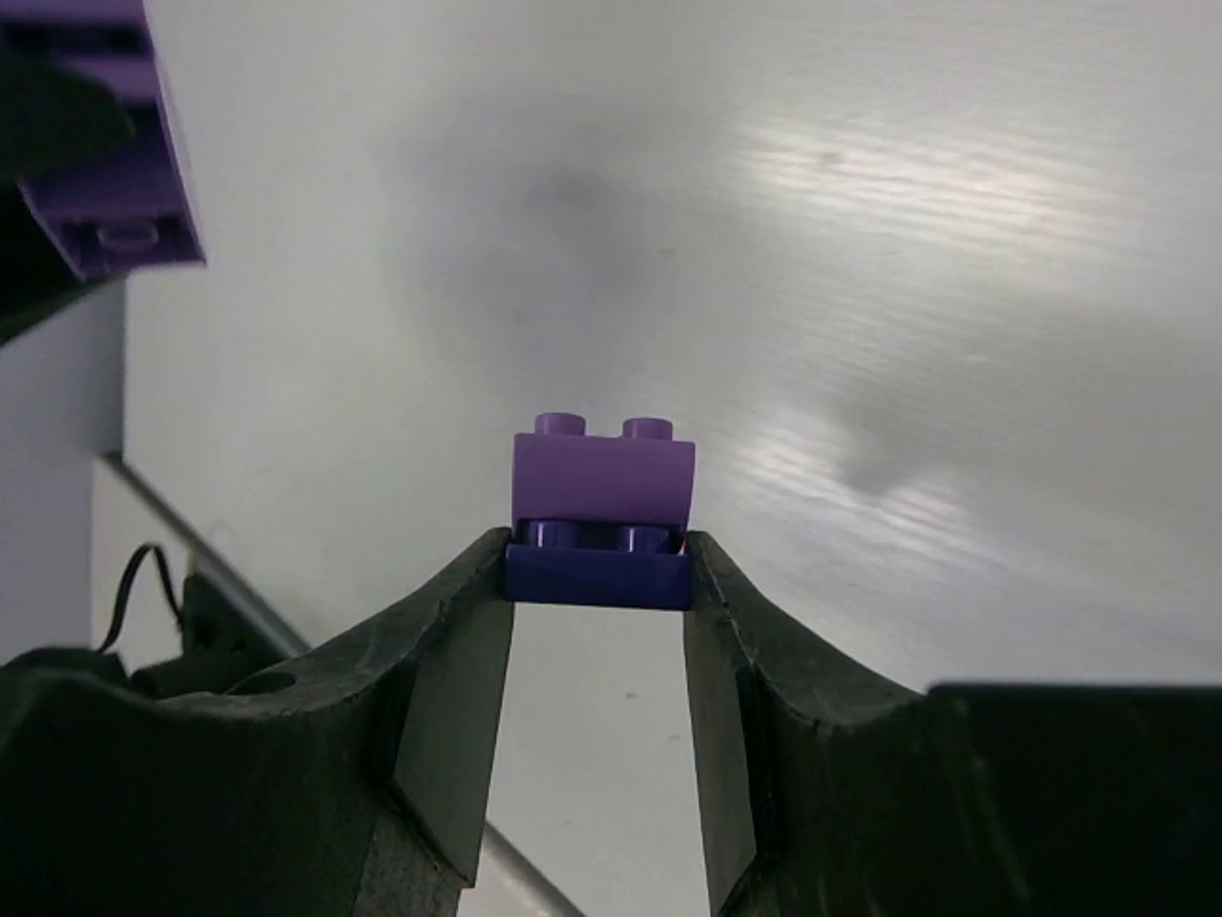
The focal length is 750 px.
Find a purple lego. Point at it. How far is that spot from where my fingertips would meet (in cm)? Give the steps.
Where the fingertips would meet: at (599, 548), depth ≈ 14.9 cm
Purple lego: at (600, 501), depth ≈ 13.2 cm
Ahead = object depth - fingertip depth = 13.2 - 14.9 = -1.7 cm
Right of the fingertips ≈ 0.1 cm
Down from the fingertips ≈ -1.0 cm
Total distance = √(ahead² + right² + down²) = √((-1.7)² + 0.1² + (-1.0)²) = 2.0 cm
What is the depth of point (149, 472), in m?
0.589
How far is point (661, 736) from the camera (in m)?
0.287
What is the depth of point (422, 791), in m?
0.082
